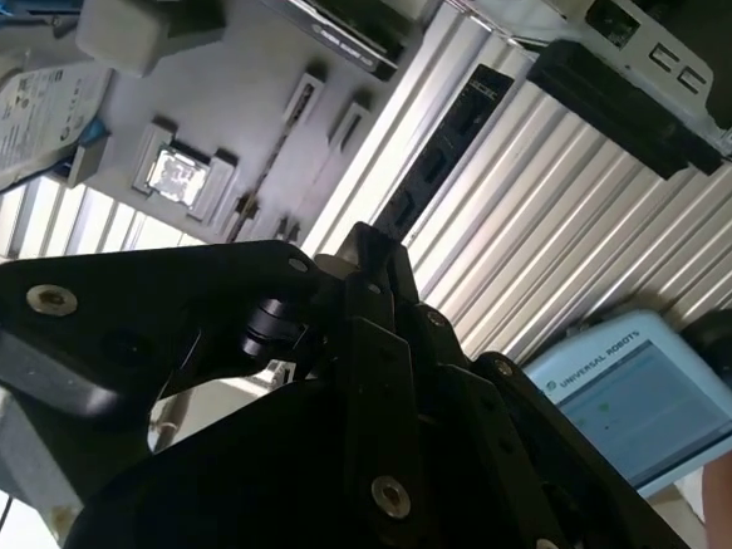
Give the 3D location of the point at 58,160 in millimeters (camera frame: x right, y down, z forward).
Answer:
(-200, -74, 316)

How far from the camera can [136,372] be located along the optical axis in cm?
6.8

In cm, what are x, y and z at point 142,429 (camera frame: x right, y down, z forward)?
(-3.2, 2.2, 7.0)

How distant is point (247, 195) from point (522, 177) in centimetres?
21.0

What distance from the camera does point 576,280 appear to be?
0.428 metres

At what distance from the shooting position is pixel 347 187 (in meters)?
0.381

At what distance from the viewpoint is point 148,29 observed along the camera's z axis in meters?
0.197

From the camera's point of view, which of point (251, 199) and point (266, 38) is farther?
point (251, 199)

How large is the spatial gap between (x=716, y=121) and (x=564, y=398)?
0.306m

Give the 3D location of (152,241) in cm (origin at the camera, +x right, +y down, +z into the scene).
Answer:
(-17.3, -2.7, 39.9)

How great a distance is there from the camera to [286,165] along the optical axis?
364 mm

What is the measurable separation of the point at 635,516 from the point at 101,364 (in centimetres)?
8.8

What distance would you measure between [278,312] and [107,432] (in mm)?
43

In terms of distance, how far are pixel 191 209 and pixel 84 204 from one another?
0.298ft

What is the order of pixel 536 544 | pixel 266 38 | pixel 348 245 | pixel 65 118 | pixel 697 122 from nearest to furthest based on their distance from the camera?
pixel 536 544
pixel 348 245
pixel 697 122
pixel 65 118
pixel 266 38

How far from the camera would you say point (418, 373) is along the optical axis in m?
0.107

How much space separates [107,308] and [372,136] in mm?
310

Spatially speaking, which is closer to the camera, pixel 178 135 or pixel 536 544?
pixel 536 544

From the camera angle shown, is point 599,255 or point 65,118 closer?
point 65,118

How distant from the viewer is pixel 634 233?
0.409 meters

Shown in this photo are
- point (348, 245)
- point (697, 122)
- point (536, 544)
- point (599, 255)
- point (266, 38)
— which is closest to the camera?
point (536, 544)

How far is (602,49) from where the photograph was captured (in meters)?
0.183

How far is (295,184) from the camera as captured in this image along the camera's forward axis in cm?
37.2
